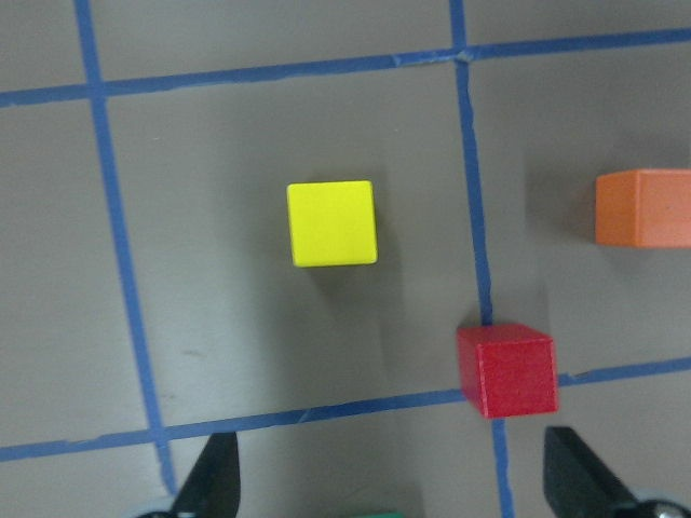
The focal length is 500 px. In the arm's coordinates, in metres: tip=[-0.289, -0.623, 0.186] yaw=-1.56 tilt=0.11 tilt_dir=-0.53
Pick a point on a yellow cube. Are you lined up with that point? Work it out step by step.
Yellow cube: pixel (329, 213)
Spot straight below the gripper: (352, 338)
Gap right in the picture ≈ -0.015 m
Gap up in the picture ≈ 0.084 m
Picture right, in the arm's axes = (cos(yaw), sin(yaw)) = (cos(-1.56), sin(-1.56)) = (0.011, -1.000)
Picture up, in the arm's axes = (-sin(yaw), cos(yaw)) = (1.000, 0.011)
Move = gap right × picture right + gap up × picture up = -0.015 × (0.011, -1.000) + 0.084 × (1.000, 0.011) = (0.084, 0.016) m
Goal = tip + move = (-0.289, -0.623) + (0.084, 0.016) = (-0.205, -0.607) m
Length of the move = √(0.084² + 0.016²) = 0.086 m
Lined up (within 0.02 m)? 0.086 ≥ 0.02, so no
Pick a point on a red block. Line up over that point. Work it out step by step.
Red block: pixel (507, 362)
Spot straight below the gripper: (352, 338)
Gap right in the picture ≈ 0.093 m
Gap up in the picture ≈ -0.009 m
Picture right, in the arm's axes = (cos(yaw), sin(yaw)) = (cos(-1.56), sin(-1.56)) = (0.011, -1.000)
Picture up, in the arm's axes = (-sin(yaw), cos(yaw)) = (1.000, 0.011)
Move = gap right × picture right + gap up × picture up = 0.093 × (0.011, -1.000) + (-0.009) × (1.000, 0.011) = (-0.008, -0.093) m
Goal = tip + move = (-0.289, -0.623) + (-0.008, -0.093) = (-0.297, -0.716) m
Length of the move = √((-0.008)² + (-0.093)²) = 0.093 m
Lined up already (within 0.02 m)? 0.093 ≥ 0.02, so no
